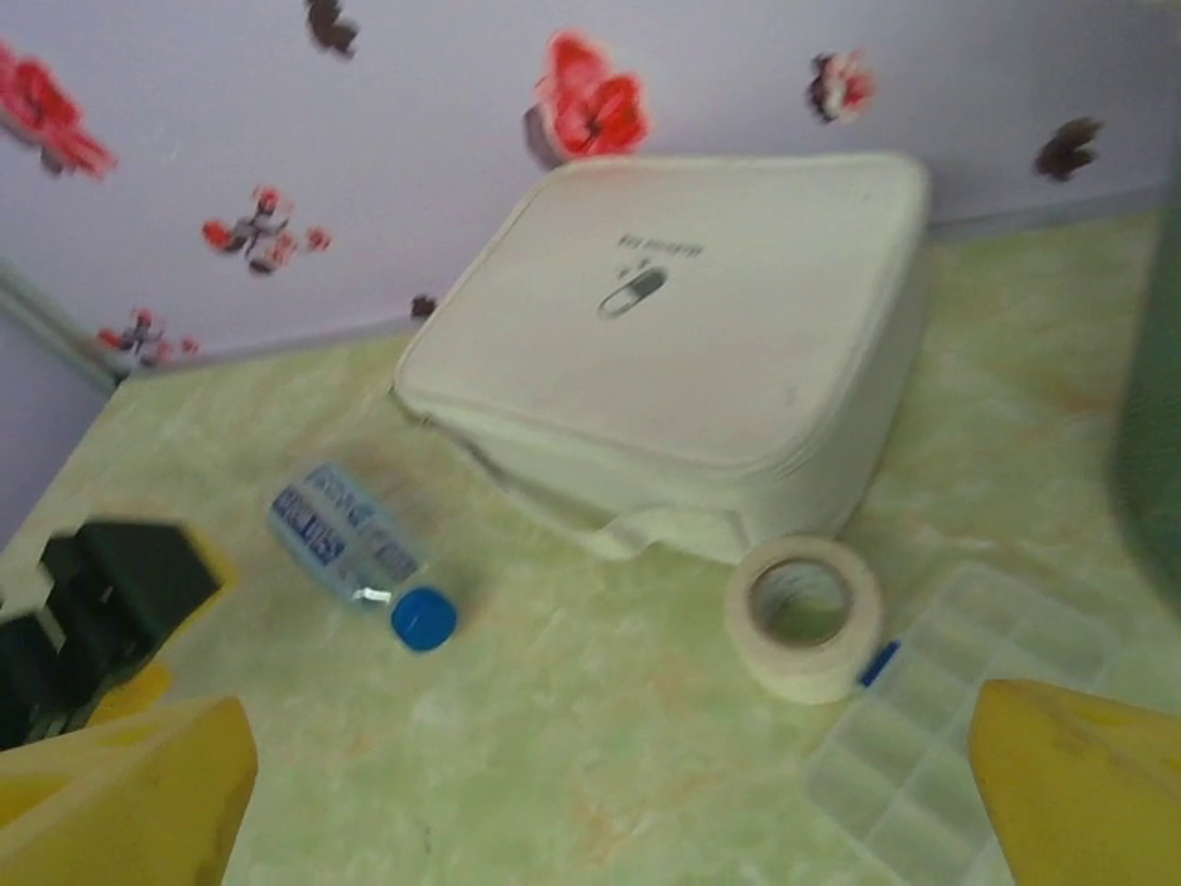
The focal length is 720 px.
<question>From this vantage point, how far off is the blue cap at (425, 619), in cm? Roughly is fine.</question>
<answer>Approximately 38 centimeters</answer>
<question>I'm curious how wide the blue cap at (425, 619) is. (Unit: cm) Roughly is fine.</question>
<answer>Approximately 3 centimeters</answer>
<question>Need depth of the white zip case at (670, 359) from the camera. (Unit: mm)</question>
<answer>Approximately 348 millimeters</answer>
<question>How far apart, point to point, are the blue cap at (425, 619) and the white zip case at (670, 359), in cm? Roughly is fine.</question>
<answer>Approximately 18 centimeters</answer>
